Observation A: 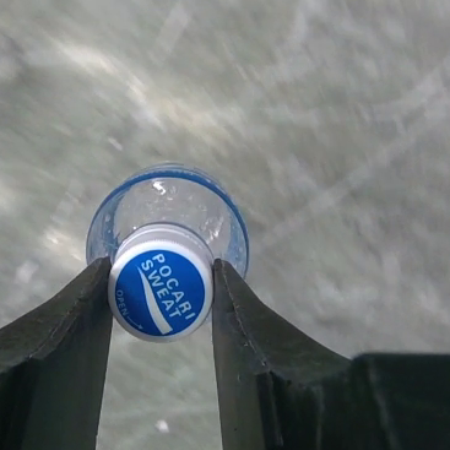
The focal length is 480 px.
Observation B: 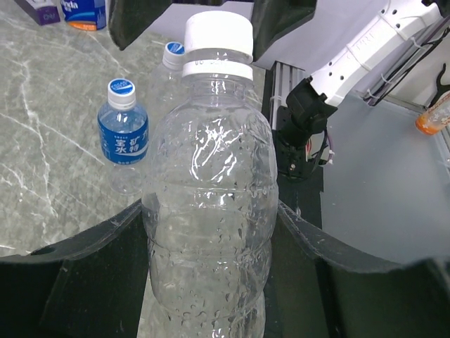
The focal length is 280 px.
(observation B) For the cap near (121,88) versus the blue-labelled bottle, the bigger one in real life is the blue-labelled bottle.
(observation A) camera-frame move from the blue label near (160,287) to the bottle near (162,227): 0.0 centimetres right, 1.6 centimetres up and 1.0 centimetres forward
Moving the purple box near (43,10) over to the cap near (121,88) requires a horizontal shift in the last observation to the right.
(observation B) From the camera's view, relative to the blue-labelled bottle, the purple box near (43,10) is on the left.
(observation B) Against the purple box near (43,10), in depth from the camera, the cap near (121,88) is closer.
